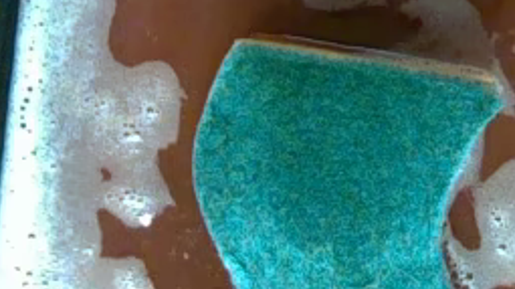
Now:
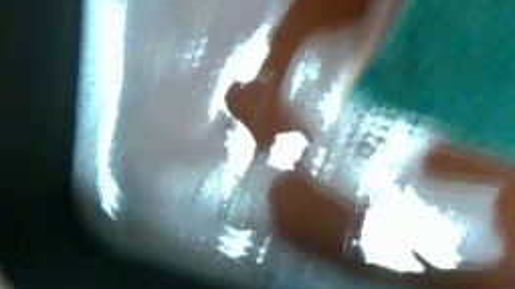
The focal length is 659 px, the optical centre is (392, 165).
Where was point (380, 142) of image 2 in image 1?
out of view
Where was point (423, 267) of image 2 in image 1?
out of view
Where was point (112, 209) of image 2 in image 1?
out of view
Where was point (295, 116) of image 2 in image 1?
out of view
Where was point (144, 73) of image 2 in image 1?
out of view
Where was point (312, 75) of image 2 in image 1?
out of view
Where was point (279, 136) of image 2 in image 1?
out of view
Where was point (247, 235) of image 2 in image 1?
out of view
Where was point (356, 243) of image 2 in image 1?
out of view
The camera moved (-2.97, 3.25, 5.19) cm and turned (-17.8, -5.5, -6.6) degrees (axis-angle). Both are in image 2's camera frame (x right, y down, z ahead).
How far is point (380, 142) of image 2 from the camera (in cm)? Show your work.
In image 1: out of view, so can't triangulate
Depth ≈ 16.0 cm
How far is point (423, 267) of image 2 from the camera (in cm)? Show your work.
In image 1: out of view, so can't triangulate
Depth ≈ 17.6 cm
